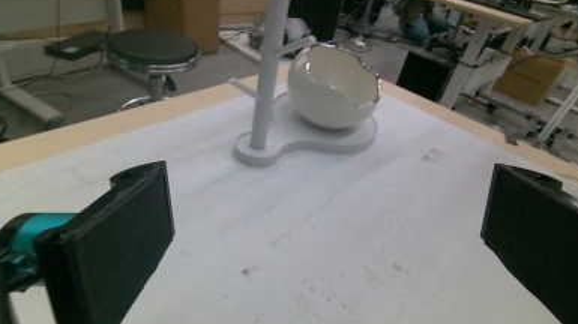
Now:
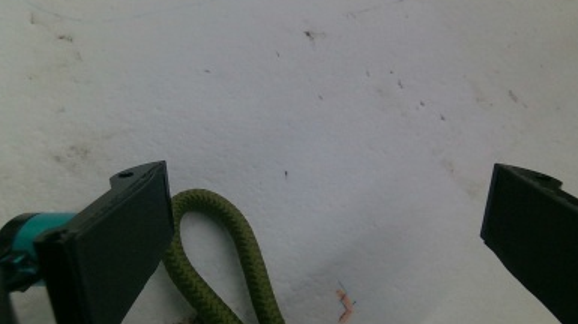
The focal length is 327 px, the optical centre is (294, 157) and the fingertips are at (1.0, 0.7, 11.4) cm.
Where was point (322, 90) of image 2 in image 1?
[256, 315]
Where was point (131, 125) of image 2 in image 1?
out of view
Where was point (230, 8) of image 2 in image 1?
[192, 270]
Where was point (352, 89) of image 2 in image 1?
[277, 306]
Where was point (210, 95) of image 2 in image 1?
out of view
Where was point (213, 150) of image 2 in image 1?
out of view
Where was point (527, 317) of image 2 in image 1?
out of view
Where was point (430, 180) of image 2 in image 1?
out of view
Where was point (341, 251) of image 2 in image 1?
out of view
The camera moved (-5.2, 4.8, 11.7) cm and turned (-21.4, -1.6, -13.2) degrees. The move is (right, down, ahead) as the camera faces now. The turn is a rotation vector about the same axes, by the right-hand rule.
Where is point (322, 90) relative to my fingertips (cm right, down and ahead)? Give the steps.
Match in image 1: (256, 315)
Lens distortion: small
Without the rotation = (256, 315) rotated by (21.4, 1.6, 13.2) degrees = (250, 173)
Shift in y = 173 - 90 = 83 px
Pixels from centre = 173 - 157 = 16 px
Depth = (focal length × move down - pixels from centre × move ahead) / shift = (327 × 4.8 - 16 × 11.7) / 83 = (1569.6 - 187.2) / 83 = 1382.4 / 83 = 16.7 cm
Right of the camera = (x - centre x) × depth / focal length = (322 - 294) × 16.7 / 327 = 1.4 cm
Down from the camera = (y - centre y) × depth / focal length = (90 - 157) × 16.7 / 327 = -3.4 cm
From the fingertips = (right, down, depth) - fingertips = (1.4, -3.4, 16.7) - (1.0, 0.7, 11.4) = (0.4, -4.1, 5.3) cm
Would the fingertips close on that exact spot? no
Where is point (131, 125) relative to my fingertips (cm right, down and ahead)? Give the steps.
Match in image 1: out of view, so can't triangulate
Estimated depth ≈ 12.3 cm
Right of the camera = (x - centre x) × depth / focal length = (131 - 294) × 12.3 / 327 = -6.1 cm
Down from the camera = (y - centre y) × depth / focal length = (125 - 157) × 12.3 / 327 = -1.2 cm
From the fingertips = (right, down, depth) - fingertips = (-6.1, -1.2, 12.3) - (1.0, 0.7, 11.4) = (-7.1, -1.9, 0.9) cm
Would the fingertips close on that exact spot? no
